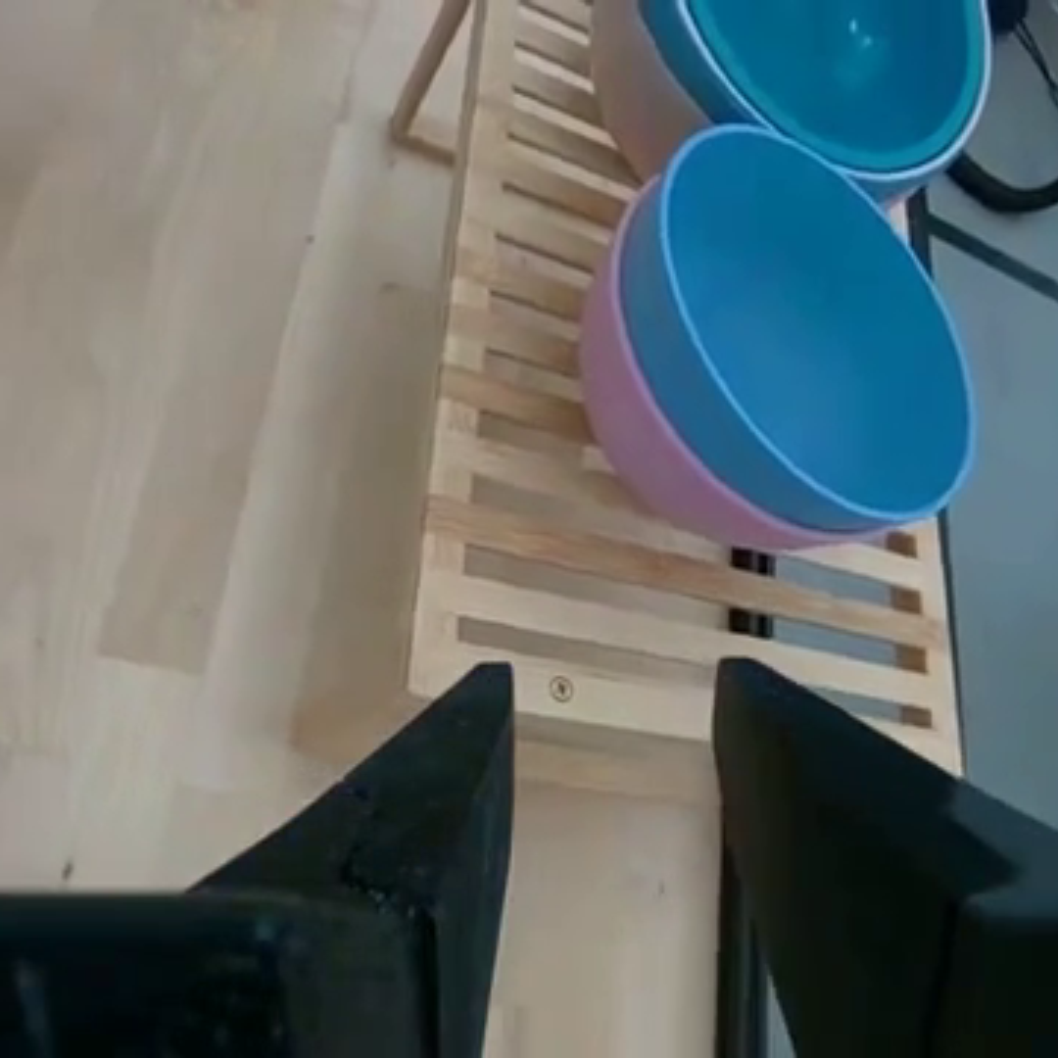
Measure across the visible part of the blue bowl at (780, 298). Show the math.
Real size ≈ 14.0 cm
Edge pixels: (668, 170), (922, 516)
Size in pixels = sqrt((922 - 668)^2 + (516 - 170)^2) = 429 px
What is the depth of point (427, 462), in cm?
34.2
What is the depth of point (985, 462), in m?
2.103
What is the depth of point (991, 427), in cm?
215.0
